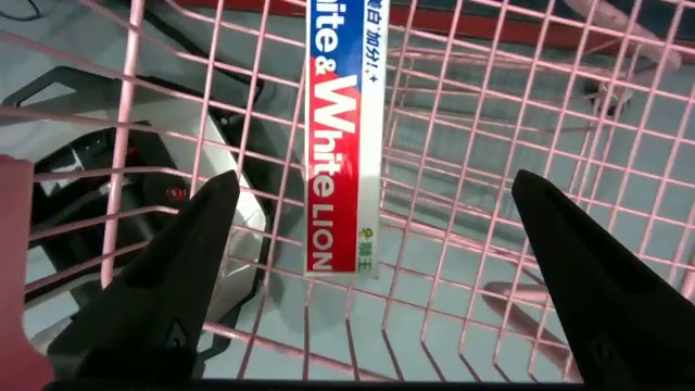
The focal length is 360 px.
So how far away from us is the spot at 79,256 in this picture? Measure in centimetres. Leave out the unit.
65.8
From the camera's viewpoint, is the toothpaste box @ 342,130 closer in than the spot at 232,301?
Yes.
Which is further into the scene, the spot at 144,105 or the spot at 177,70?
spot at 177,70
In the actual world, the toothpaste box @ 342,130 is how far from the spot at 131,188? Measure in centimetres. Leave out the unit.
60.1
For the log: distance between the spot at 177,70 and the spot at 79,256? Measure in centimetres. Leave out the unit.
41.7
